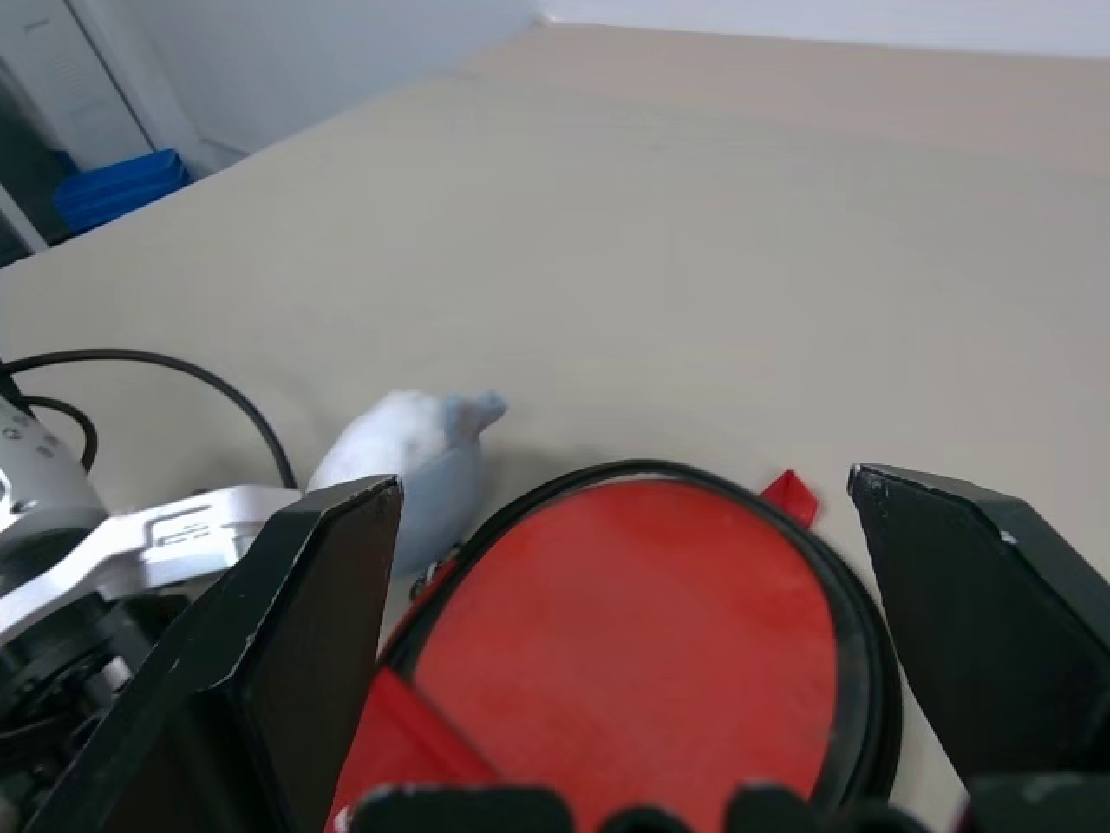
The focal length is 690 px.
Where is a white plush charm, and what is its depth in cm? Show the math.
Location: (418, 434)
Edge pixels: (372, 410), (476, 514)
Apparent size = sqrt((476 - 372)^2 + (514 - 410)^2) = 147 px
Physical size ≈ 6.3 cm
Distance = focal length * physical size / apparent size = 690 * 6.3 / 147 = 29.6 cm
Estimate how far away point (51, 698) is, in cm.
20.5
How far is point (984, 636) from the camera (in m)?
0.071
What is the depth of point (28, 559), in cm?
22.3
